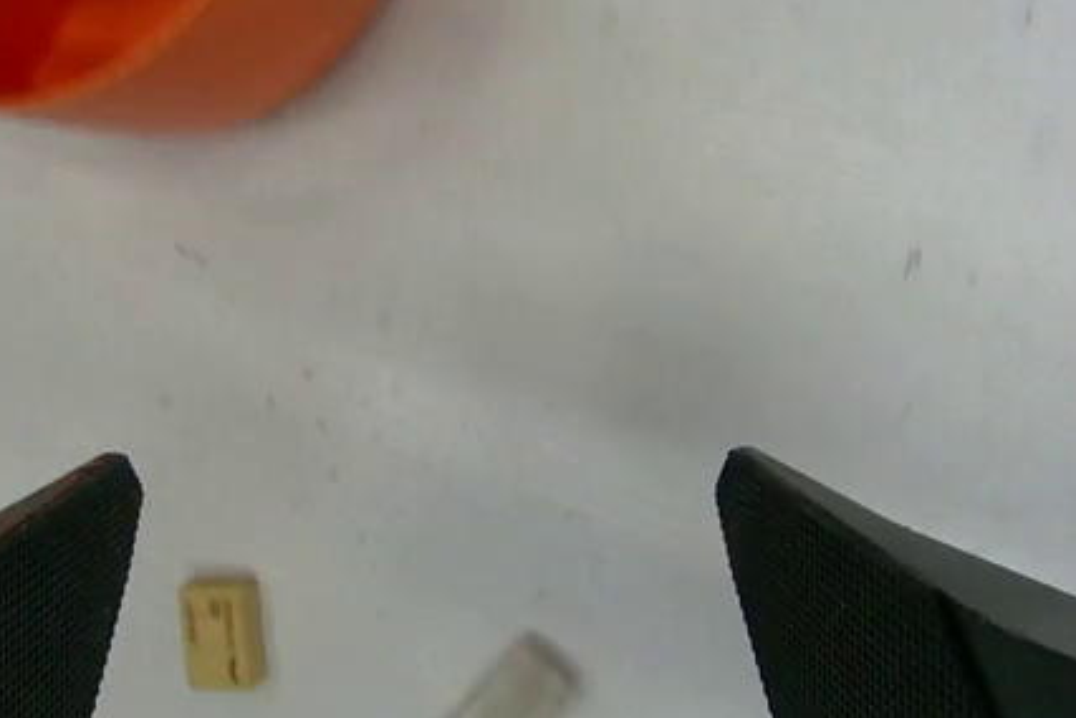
Should someone behind the camera, looking the same way, grab the tan block at x=223, y=633 with their right or left hand to avoid reaching across their body? -> Left.
Where would you grab the tan block at x=223, y=633, its right or left side, to pull it out toward the nearest side edge of the image? -> Left.
